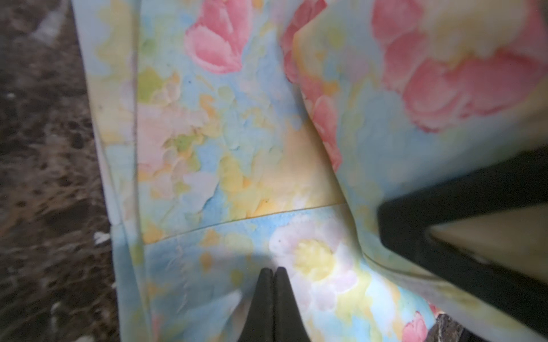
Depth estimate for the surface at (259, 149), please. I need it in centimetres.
around 9.5 cm

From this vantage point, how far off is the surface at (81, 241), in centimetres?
around 6.9 cm

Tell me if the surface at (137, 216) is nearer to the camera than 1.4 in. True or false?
false

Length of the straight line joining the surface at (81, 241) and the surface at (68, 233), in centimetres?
around 0.5 cm

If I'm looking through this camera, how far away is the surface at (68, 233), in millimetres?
around 67 mm

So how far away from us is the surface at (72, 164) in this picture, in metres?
around 0.070 m

